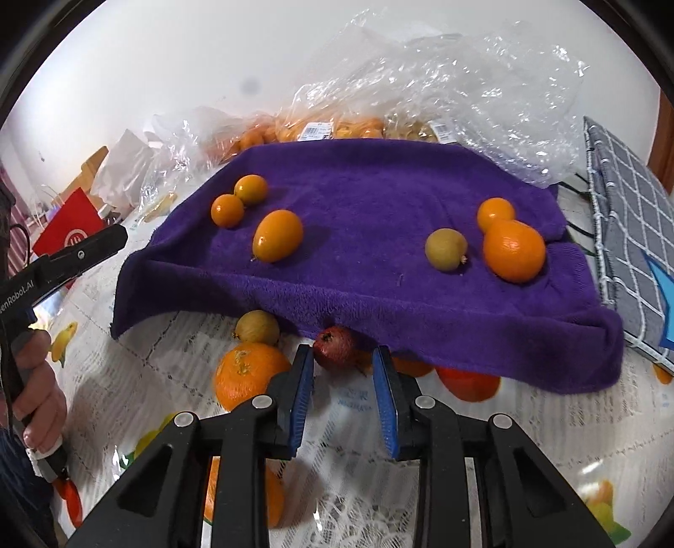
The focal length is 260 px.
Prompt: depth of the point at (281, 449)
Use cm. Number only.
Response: 6.4

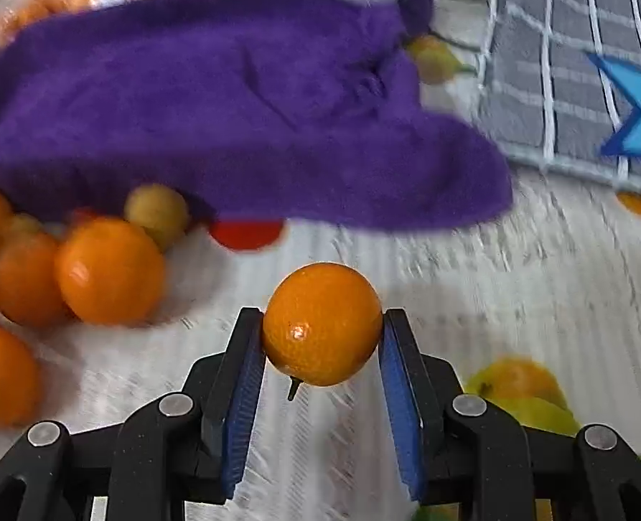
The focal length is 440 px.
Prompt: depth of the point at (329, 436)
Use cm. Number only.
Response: 13.5

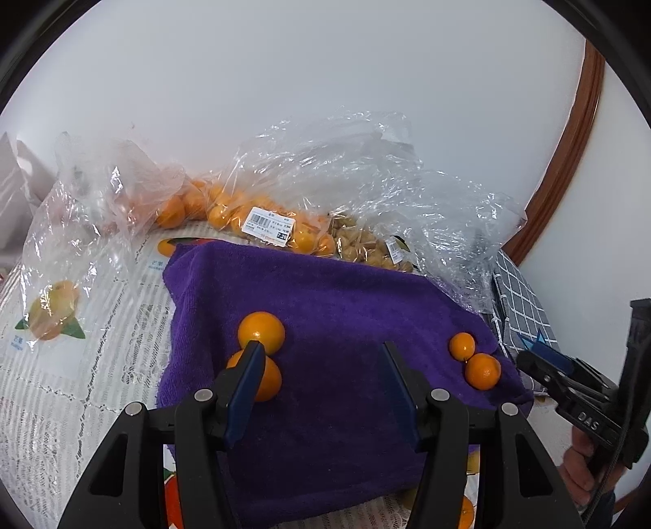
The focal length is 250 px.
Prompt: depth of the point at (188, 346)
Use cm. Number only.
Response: 12.7

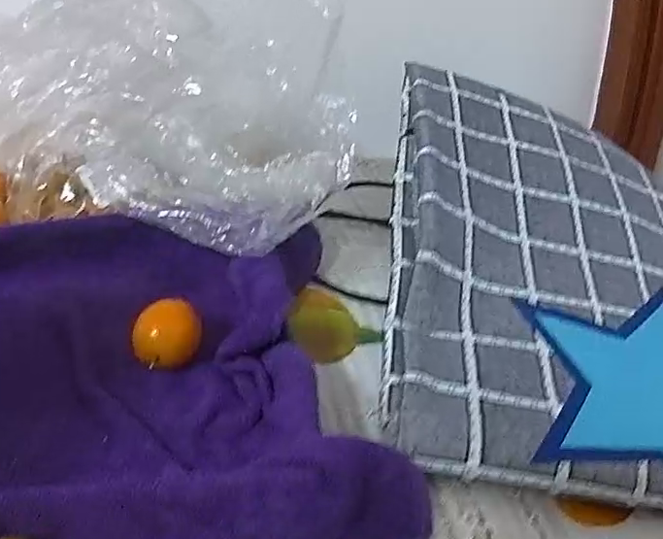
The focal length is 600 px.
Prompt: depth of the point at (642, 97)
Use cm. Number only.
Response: 51.3

